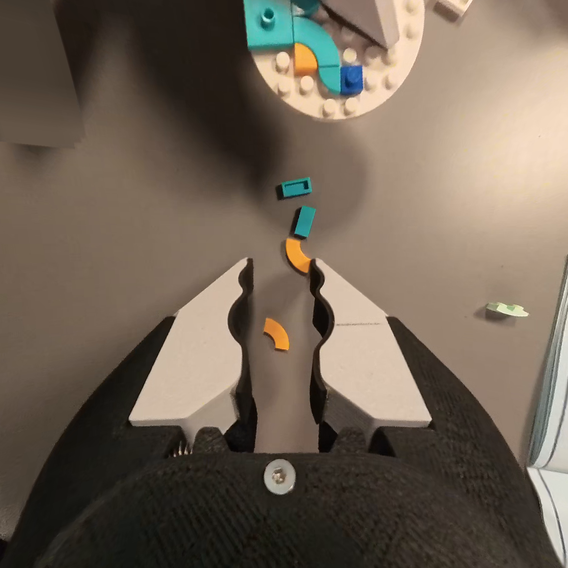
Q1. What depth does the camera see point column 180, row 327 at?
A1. Somewhere near 9.0 centimeters.

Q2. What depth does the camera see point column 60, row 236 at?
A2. Somewhere near 15.7 centimeters.

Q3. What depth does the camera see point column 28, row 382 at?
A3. Somewhere near 16.3 centimeters.

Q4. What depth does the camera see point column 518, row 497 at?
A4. Somewhere near 5.0 centimeters.

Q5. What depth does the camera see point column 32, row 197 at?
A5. Somewhere near 15.6 centimeters.

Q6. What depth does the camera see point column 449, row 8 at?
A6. Somewhere near 14.6 centimeters.

